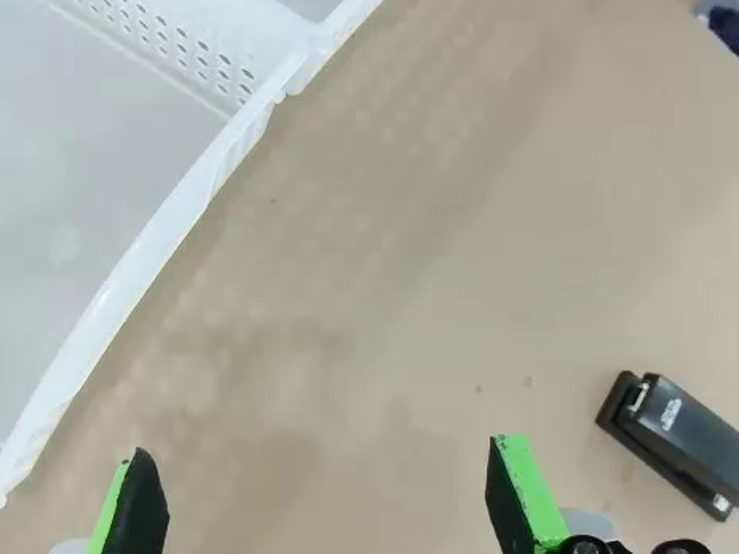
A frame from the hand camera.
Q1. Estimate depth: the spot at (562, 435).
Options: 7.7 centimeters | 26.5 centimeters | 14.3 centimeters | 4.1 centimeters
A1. 26.5 centimeters

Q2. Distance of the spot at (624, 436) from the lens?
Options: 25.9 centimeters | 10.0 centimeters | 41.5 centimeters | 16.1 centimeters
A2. 25.9 centimeters

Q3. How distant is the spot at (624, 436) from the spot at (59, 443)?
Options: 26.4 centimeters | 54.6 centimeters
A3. 26.4 centimeters

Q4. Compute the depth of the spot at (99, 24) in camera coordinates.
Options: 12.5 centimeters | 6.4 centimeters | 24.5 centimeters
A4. 24.5 centimeters

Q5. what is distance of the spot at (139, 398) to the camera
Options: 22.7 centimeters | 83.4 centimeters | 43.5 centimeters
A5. 22.7 centimeters

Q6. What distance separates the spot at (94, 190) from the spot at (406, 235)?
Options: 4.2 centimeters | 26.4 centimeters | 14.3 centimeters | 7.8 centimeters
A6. 14.3 centimeters

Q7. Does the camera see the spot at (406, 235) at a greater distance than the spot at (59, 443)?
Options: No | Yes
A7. Yes

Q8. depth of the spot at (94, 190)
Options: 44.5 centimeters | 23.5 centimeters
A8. 23.5 centimeters

